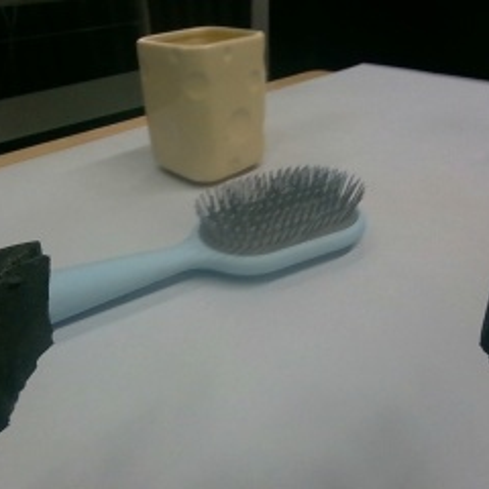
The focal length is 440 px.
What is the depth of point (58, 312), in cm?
23.2
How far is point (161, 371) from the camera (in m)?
0.212
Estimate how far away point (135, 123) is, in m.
0.602
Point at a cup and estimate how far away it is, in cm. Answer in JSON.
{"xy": [200, 62], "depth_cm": 31.7}
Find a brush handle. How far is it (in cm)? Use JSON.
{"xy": [90, 284], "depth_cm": 23.9}
